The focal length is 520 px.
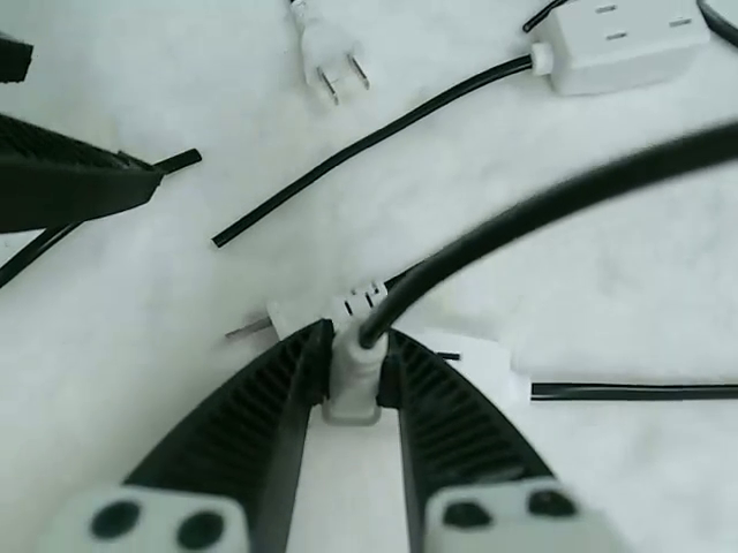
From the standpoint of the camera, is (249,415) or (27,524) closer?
(249,415)

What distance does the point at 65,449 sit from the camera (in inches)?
6.50

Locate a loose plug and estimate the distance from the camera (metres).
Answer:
(317, 35), 0.218 metres

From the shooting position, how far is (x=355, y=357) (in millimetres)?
122

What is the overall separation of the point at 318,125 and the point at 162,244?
0.074 metres

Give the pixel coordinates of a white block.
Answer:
(475, 366)

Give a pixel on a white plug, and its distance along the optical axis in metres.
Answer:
(352,373), 0.124 metres

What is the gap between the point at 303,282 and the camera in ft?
0.591

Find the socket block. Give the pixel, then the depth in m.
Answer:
[617, 39], 0.180 m

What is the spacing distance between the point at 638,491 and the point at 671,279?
6.9cm

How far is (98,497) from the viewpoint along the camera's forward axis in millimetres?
76

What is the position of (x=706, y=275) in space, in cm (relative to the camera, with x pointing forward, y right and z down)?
(17.3, 10.8, 0.0)

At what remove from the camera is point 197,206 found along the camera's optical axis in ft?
0.633

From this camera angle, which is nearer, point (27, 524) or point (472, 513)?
point (472, 513)

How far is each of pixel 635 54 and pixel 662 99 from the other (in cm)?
2.9

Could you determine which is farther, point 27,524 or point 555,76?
point 555,76

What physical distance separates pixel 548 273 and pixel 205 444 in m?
0.125

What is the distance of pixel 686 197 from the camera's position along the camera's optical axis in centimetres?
18.3

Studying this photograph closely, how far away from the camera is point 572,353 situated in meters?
0.167

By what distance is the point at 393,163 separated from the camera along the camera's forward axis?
194 millimetres

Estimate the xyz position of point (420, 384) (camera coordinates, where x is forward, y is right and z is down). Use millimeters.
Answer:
(113, 9, 23)
